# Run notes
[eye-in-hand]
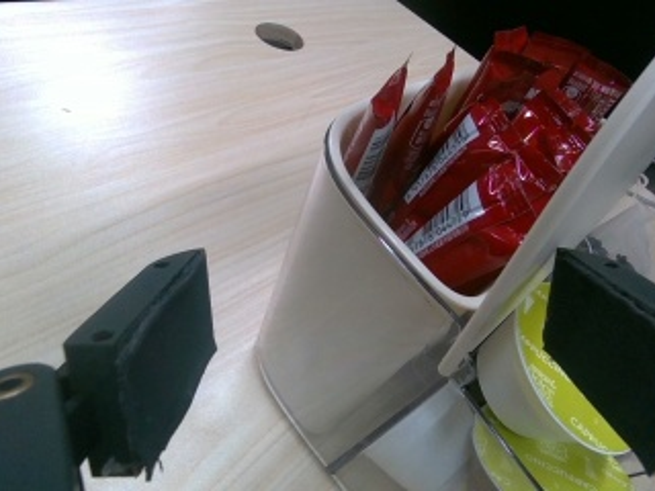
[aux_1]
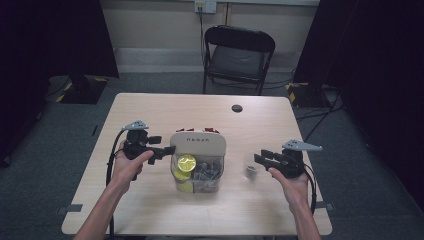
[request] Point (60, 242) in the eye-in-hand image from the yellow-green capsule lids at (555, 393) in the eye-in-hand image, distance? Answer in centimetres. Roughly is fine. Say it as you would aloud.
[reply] twenty-four centimetres
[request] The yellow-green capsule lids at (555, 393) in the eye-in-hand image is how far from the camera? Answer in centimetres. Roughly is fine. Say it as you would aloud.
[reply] thirteen centimetres
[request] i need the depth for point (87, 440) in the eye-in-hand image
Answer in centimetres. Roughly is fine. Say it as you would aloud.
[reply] six centimetres
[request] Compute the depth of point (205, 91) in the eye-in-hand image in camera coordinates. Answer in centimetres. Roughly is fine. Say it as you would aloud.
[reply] thirty-five centimetres
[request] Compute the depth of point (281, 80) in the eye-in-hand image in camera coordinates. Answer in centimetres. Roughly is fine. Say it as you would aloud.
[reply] thirty-nine centimetres
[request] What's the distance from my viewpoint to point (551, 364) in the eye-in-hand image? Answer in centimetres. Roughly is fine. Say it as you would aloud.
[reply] thirteen centimetres
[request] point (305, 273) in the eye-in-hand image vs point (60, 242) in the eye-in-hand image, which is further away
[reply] point (60, 242) in the eye-in-hand image
